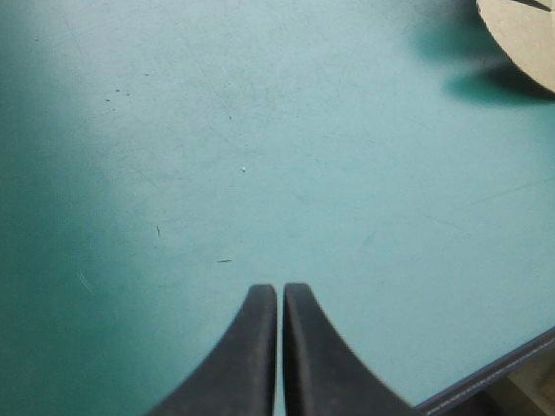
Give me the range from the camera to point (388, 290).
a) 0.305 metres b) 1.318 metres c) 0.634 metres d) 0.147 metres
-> a
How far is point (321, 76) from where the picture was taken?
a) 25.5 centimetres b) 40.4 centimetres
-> b
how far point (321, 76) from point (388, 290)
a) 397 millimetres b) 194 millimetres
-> b
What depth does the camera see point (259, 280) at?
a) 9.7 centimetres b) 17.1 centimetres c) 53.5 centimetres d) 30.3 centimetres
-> d
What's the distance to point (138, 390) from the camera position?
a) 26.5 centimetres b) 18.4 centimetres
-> a
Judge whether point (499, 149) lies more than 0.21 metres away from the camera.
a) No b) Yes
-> b
